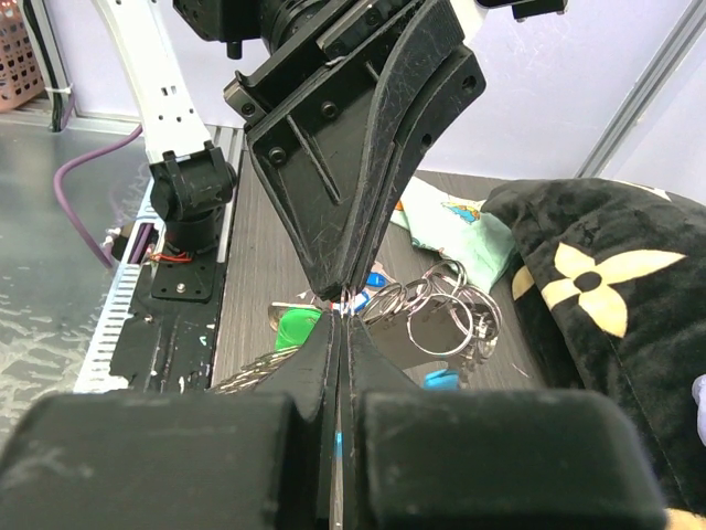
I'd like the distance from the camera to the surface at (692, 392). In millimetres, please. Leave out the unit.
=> 359
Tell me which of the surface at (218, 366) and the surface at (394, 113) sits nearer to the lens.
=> surface at (394, 113)
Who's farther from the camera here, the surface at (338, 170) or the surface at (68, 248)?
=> surface at (68, 248)
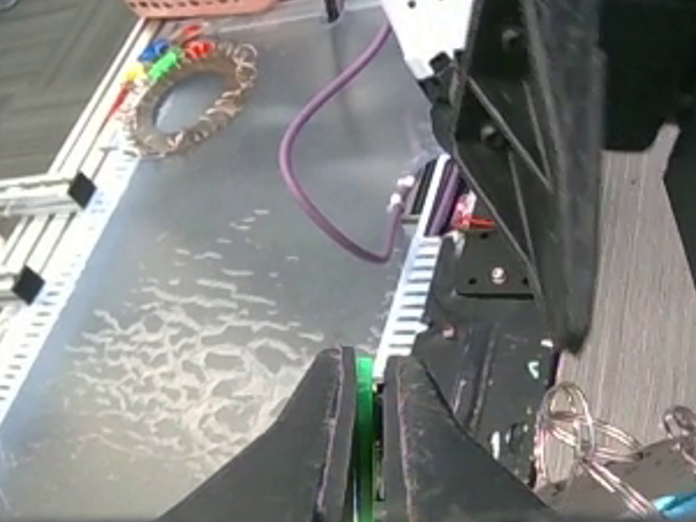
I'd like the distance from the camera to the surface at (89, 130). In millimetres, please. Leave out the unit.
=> 998
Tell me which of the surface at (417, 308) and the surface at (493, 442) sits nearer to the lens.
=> surface at (493, 442)
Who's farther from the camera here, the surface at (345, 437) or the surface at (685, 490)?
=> surface at (685, 490)
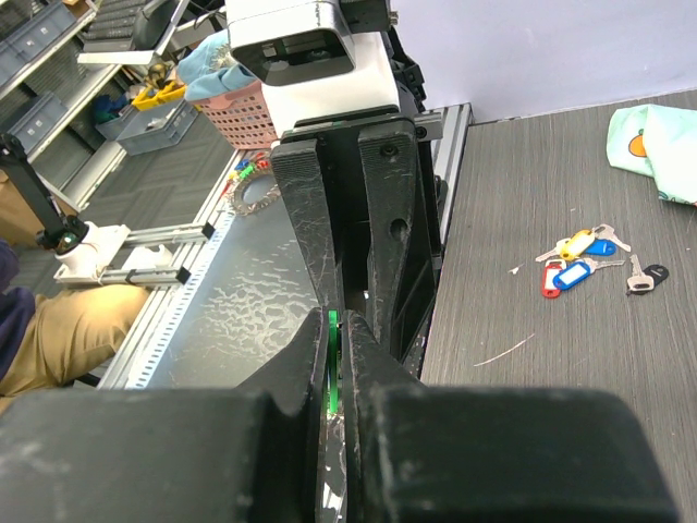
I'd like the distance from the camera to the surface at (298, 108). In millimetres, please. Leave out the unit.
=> 194
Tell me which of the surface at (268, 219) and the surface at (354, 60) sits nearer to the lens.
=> surface at (354, 60)
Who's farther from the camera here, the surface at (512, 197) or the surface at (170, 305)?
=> surface at (170, 305)
